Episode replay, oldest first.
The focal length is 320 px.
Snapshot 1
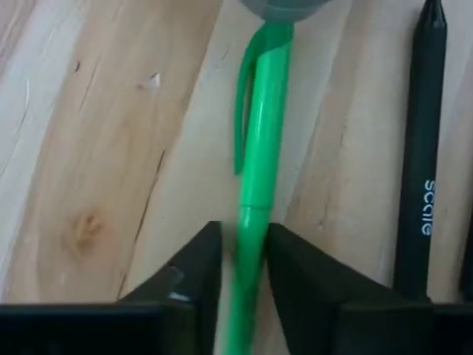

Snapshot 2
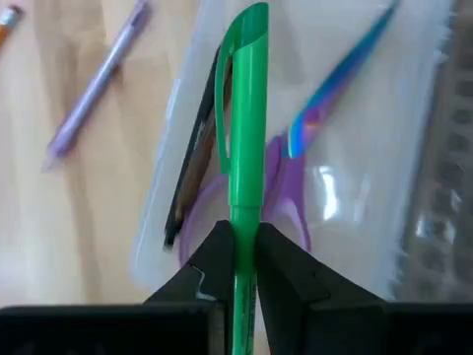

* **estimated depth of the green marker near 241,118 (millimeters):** 94
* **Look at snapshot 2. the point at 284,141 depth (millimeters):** 196
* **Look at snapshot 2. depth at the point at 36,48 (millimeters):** 240
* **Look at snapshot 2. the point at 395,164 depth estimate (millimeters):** 198
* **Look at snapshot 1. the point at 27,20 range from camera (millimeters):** 104
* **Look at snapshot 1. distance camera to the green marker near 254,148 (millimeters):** 101
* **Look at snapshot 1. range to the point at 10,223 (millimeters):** 104
